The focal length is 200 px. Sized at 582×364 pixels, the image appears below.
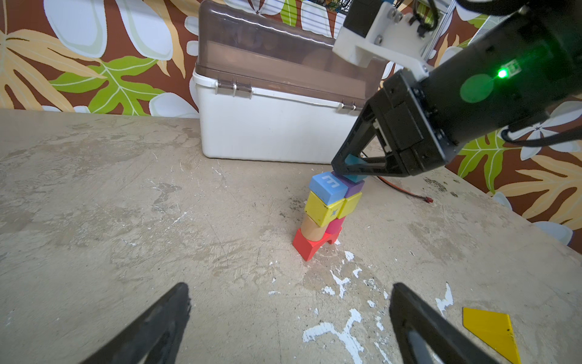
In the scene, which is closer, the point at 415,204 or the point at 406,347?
the point at 406,347

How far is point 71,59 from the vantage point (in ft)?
1.265

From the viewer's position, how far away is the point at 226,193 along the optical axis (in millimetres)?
323

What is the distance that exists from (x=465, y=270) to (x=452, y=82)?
313mm

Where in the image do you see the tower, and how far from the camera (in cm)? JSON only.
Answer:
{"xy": [327, 214], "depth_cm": 21.9}

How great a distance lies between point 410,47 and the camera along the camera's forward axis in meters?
0.162

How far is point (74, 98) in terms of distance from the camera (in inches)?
16.42

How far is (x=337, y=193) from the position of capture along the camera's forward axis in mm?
213

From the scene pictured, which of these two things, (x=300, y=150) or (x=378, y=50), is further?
(x=300, y=150)

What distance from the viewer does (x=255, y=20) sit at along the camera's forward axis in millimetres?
283

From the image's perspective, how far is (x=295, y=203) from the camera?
1.125 ft

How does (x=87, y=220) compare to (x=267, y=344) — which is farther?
(x=87, y=220)

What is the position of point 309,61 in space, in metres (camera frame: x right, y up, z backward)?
(0.032, 0.177, -0.328)

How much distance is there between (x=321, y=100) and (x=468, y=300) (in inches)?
13.68

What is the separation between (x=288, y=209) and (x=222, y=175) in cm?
12.9

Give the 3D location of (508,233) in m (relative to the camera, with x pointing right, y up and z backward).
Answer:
(0.463, -0.106, -0.431)

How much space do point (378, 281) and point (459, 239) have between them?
22.7 cm

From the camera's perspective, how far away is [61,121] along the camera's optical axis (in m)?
0.366
